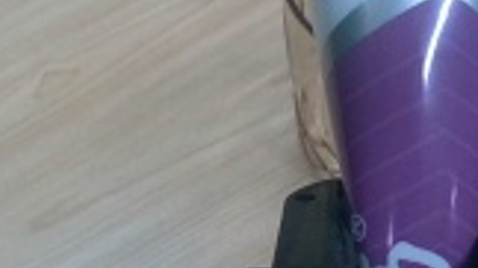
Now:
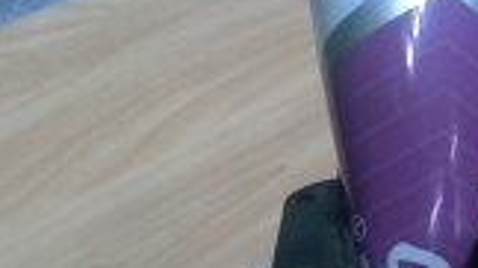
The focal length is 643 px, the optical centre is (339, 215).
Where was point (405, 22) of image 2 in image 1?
moved
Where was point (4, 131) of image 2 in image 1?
out of view
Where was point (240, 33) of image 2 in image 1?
out of view
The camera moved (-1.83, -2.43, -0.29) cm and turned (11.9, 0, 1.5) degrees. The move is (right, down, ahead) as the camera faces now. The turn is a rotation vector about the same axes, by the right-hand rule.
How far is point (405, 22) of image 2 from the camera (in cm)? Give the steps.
Match in image 1: it moved, so can't triangulate
Estimated depth: about 7.2 cm
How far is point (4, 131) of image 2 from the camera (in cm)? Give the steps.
Match in image 1: out of view, so can't triangulate
Estimated depth: about 33.9 cm
